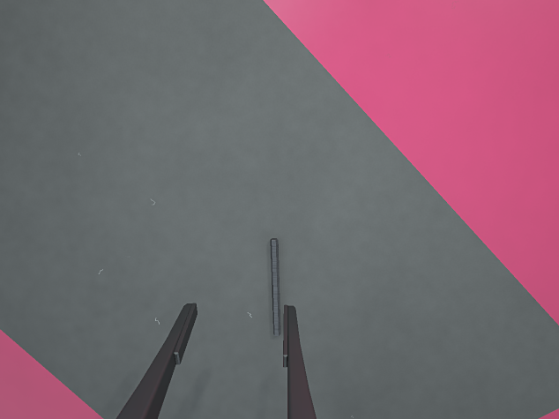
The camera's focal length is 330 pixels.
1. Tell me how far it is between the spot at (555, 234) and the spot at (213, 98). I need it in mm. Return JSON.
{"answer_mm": 187}
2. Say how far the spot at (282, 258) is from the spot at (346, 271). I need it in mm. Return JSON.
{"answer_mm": 37}
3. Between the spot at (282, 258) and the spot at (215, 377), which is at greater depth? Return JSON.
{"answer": "spot at (215, 377)"}
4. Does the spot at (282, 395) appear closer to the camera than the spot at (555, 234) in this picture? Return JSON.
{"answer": false}
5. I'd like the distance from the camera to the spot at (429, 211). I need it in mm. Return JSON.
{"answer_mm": 172}
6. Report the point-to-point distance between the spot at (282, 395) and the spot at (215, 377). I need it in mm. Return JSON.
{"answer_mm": 46}
